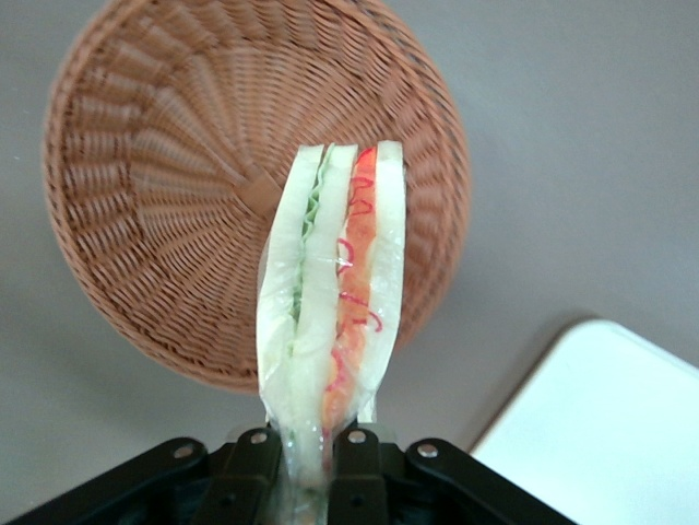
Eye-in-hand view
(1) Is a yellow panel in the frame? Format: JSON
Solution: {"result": false}
(2) Can you see a sandwich? Format: JSON
Solution: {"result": true}
(3) What depth does the camera see the basket at (164, 208) at (m)? Format: JSON
Solution: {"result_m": 0.335}
